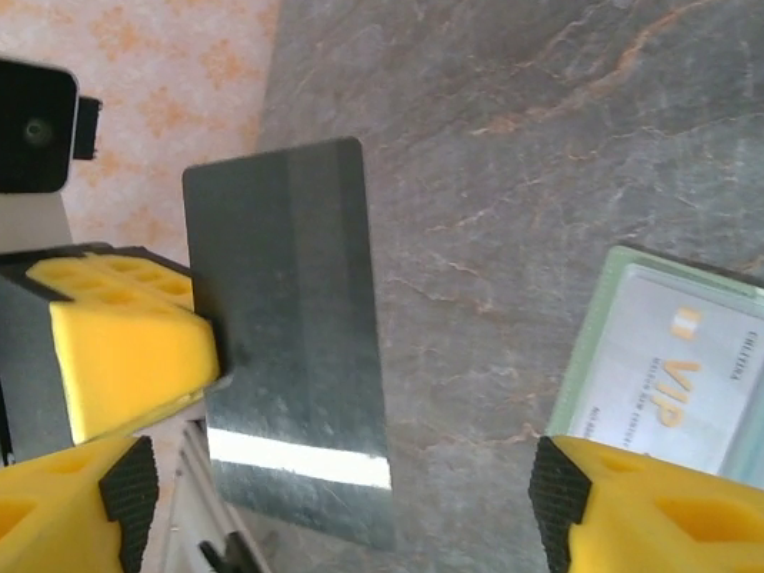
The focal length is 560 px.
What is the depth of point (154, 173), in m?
0.655
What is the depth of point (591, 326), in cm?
24.9
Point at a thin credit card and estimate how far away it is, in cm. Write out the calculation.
Pixel: (680, 359)
Endpoints: (599, 347), (747, 403)
Apparent size = sqrt((747 - 599)**2 + (403 - 347)**2) = 158 px
Real size ~ 5.8 cm
Depth = focal length * real size / apparent size = 560 * 5.8 / 158 = 20.6 cm
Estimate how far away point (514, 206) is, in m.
0.296
